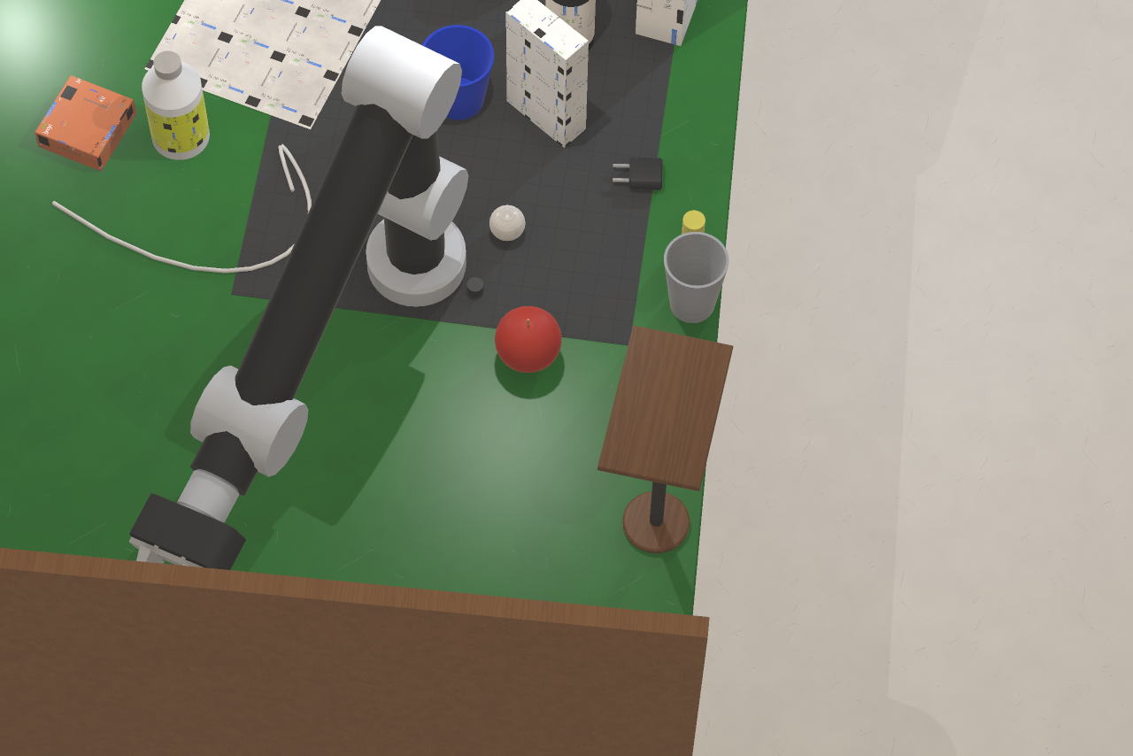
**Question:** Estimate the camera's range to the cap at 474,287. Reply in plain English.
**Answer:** Depth: 11.0 feet.

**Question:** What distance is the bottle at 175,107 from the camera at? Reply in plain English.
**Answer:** Estimated at 11.0 feet.

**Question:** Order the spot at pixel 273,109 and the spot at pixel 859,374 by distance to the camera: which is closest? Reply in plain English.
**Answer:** It looks like the spot at pixel 273,109 is nearer.

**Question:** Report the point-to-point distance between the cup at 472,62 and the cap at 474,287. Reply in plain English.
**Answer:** They're about 0.9 feet apart.

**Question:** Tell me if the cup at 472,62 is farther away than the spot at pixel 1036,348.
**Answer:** no

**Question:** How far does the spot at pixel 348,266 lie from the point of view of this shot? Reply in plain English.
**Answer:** Close to 10.1 feet.

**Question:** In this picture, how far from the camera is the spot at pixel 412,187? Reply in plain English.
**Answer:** Its depth is about 10.4 feet.

